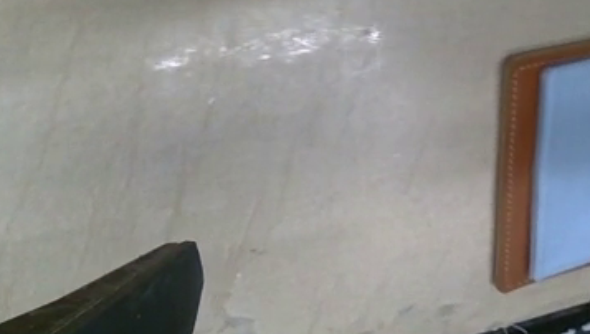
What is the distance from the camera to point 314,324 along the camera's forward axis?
0.269m

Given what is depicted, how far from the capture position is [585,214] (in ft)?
0.903

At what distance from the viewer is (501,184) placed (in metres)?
0.262

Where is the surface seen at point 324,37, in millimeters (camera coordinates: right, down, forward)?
(10, -40, 219)

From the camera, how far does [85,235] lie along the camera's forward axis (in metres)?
0.227

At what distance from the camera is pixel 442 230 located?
267 mm

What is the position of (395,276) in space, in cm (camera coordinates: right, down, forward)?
(3.9, 4.2, 27.1)

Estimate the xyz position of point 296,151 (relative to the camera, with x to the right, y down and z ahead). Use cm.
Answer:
(0.2, -0.5, 23.4)

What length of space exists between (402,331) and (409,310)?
0.011 m

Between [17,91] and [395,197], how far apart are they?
0.124 metres

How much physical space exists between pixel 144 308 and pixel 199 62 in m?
0.102

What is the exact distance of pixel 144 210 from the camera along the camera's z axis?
0.752 feet

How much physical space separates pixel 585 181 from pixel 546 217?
22 mm

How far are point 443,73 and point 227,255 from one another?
0.310 feet

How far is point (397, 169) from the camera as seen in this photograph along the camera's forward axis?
249 millimetres

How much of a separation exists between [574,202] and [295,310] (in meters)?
0.117

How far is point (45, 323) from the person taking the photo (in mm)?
106

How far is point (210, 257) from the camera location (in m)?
0.244
